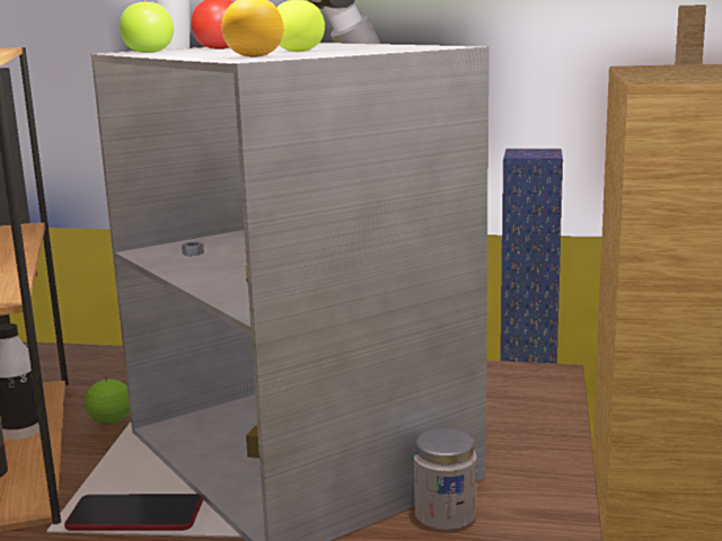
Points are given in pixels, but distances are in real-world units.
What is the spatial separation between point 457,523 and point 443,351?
202mm

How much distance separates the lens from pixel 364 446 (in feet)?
3.483

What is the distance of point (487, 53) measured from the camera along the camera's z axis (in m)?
1.042

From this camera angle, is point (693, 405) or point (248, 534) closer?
point (248, 534)

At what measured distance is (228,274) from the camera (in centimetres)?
114.5

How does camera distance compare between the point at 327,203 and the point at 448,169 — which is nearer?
the point at 327,203

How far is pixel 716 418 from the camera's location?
6.281 ft

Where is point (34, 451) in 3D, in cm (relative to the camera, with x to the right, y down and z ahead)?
(-45.9, 25.4, 128.5)

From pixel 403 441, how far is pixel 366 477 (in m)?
0.063

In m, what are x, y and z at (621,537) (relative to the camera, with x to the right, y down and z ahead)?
(0.577, 0.592, 2.031)

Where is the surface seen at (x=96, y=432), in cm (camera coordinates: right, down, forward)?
(-39.4, 24.1, 136.3)

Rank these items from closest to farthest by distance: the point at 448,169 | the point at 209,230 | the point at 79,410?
1. the point at 448,169
2. the point at 209,230
3. the point at 79,410

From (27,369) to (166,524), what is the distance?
0.368 meters

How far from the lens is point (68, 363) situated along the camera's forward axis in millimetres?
1637

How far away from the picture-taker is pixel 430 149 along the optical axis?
3.359 ft

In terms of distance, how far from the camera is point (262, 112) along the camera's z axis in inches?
35.21

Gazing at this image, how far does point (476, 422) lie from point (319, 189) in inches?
15.53

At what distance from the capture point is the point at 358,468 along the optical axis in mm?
1063

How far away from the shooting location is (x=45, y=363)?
164.0 centimetres

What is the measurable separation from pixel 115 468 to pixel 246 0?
0.662m

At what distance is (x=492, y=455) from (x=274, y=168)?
1.833ft

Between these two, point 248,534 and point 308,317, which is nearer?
point 308,317

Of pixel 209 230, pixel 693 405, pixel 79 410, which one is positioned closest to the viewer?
pixel 209 230
